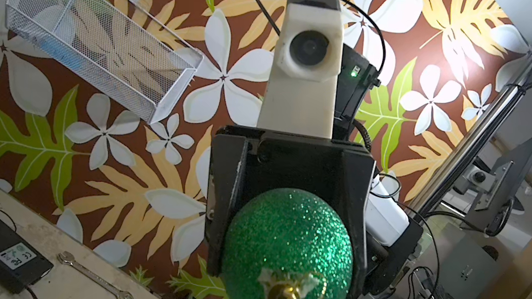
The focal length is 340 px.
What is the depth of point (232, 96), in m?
0.724
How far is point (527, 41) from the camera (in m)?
0.796
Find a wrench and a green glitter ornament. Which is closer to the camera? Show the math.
Wrench: pixel (66, 257), depth ≈ 60.6 cm
Green glitter ornament: pixel (289, 240), depth ≈ 12.8 cm
Depths: 12.8 < 60.6
Answer: green glitter ornament
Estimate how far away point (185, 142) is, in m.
0.728
